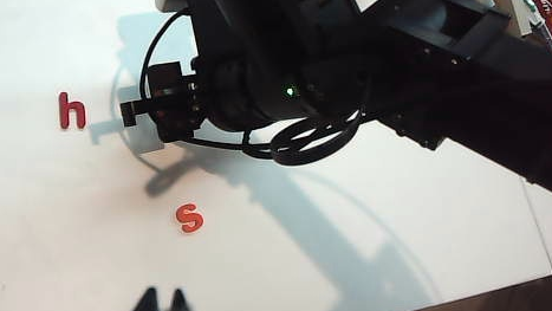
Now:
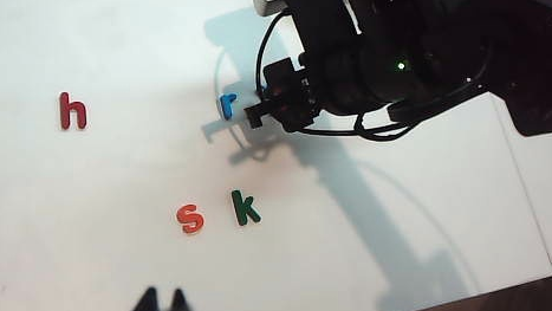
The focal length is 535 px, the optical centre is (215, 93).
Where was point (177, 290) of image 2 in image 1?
[177, 290]
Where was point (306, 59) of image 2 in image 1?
moved
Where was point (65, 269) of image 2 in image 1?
[65, 269]
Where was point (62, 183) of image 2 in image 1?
[61, 183]
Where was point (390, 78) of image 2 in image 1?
moved
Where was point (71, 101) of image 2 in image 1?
[70, 100]
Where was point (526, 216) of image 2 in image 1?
[526, 216]
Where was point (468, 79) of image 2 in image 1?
moved
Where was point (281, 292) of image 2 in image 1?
[282, 292]
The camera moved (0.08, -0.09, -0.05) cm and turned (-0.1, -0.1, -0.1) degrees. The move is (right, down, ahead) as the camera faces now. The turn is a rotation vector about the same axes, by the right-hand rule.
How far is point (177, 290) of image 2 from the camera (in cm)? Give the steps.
In image 1: (177, 290)
Lens distortion: small
Without the rotation = (177, 290) rotated by (0.1, 0.1, 0.1) degrees = (178, 289)
Parallax in x = 178 - 177 = 1 px, too small to triangulate
Depth by eye ≈ 43.8 cm
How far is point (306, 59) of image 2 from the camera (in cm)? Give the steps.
In image 1: it moved, so can't triangulate
Depth by eye ≈ 42.9 cm
